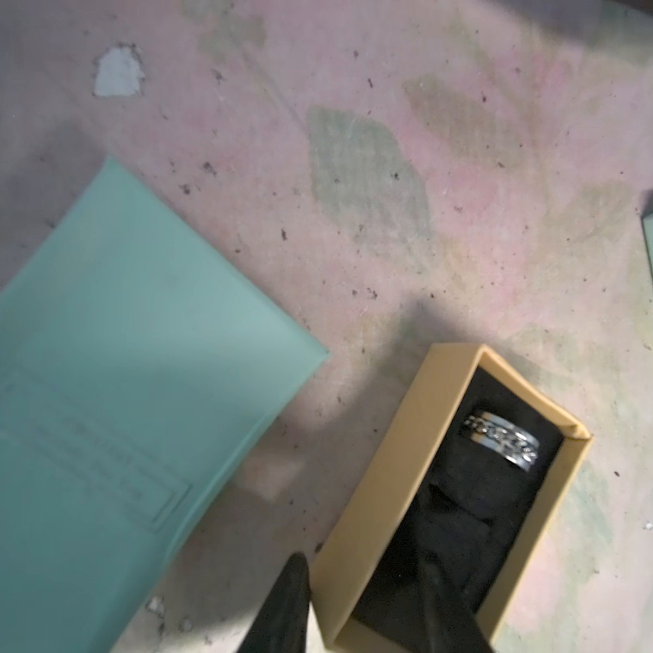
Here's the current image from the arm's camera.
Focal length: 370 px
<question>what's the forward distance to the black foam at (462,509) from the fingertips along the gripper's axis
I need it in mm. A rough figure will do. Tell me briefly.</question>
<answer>Estimated 8 millimetres.</answer>
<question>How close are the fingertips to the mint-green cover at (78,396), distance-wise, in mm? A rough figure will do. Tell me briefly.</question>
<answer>Around 73 millimetres to the mint-green cover at (78,396).</answer>
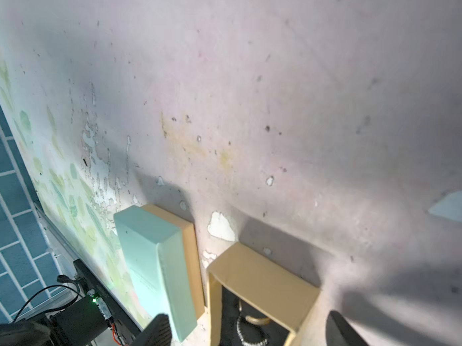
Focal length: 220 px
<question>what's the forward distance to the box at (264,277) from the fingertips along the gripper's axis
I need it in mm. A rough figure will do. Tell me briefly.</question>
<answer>Estimated 15 millimetres.</answer>
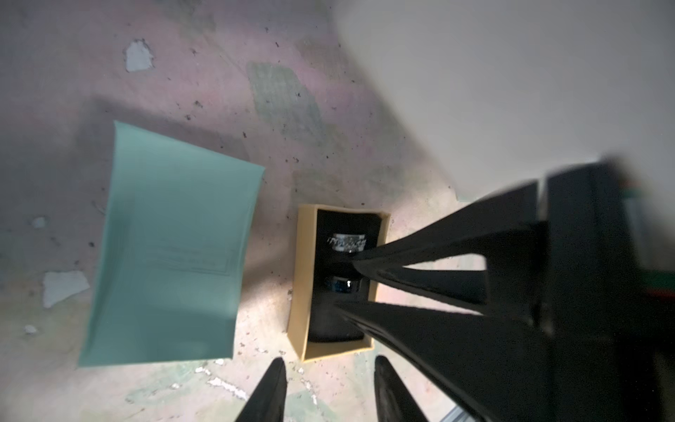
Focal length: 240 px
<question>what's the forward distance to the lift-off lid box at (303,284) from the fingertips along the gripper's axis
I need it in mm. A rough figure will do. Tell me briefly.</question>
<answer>Estimated 39 millimetres.</answer>
